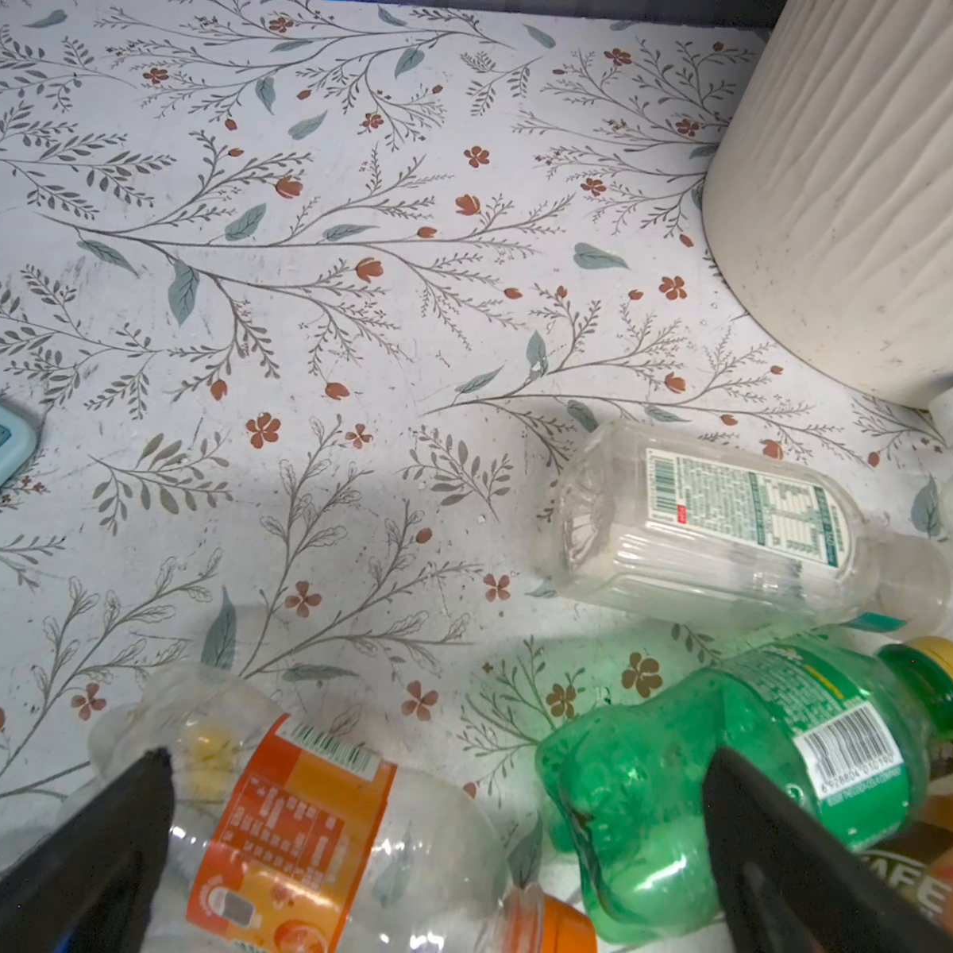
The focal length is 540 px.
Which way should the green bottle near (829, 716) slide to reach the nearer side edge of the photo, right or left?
right
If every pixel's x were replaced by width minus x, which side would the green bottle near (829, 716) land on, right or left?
left
